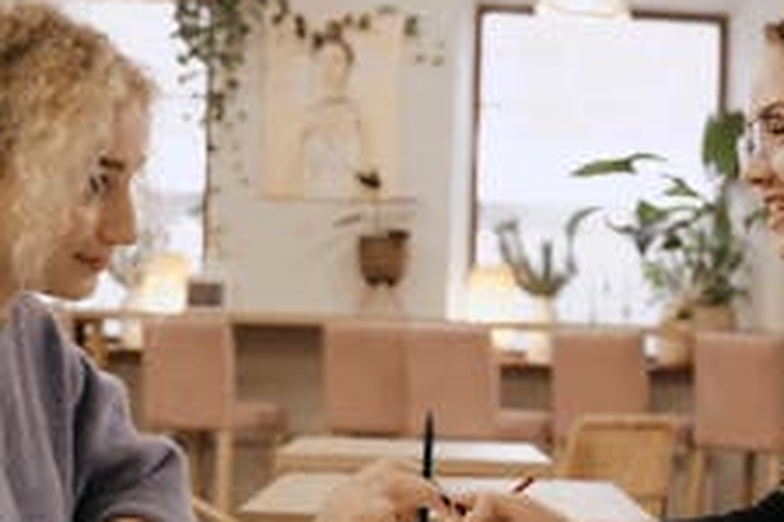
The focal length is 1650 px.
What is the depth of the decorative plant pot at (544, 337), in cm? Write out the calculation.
Edge pixels: (543, 296), (540, 364)
Physical size ≈ 32.3 cm
Size in pixels = sqrt((543 - 540)^2 + (364 - 296)^2) = 68 px
Depth = focal length * physical size / size in pixels = 1650 * 32.3 / 68 = 783.7 cm
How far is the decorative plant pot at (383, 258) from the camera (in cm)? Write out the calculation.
Edge pixels: (386, 230), (386, 288)
Physical size ≈ 27.5 cm
Size in pixels = 288 - 230 = 58 px
Depth = focal length * physical size / size in pixels = 1650 * 27.5 / 58 = 782.3 cm
